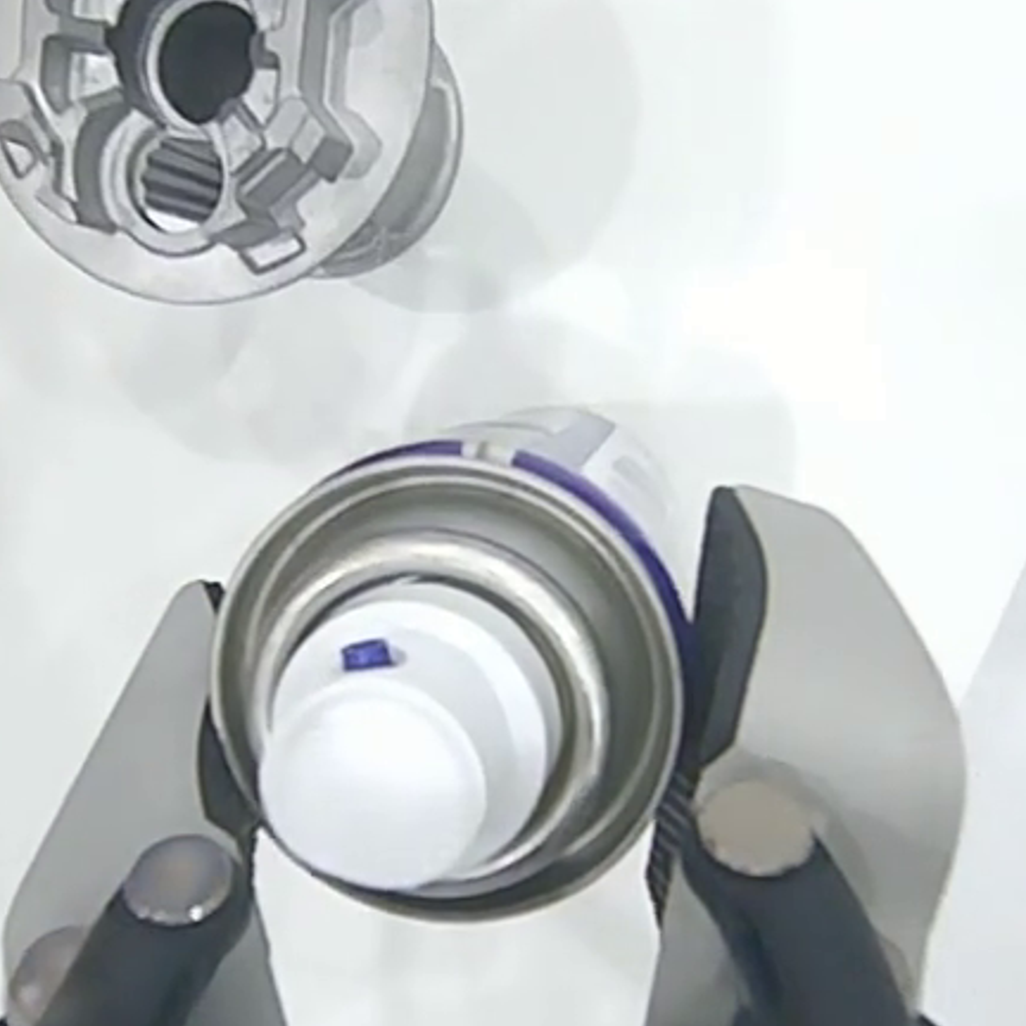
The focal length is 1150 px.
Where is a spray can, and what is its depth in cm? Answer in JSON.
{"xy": [450, 661], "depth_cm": 8.7}
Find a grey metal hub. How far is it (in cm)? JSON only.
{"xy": [207, 77], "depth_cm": 13.1}
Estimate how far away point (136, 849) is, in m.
0.095
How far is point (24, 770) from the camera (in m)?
0.220
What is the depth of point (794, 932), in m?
0.079
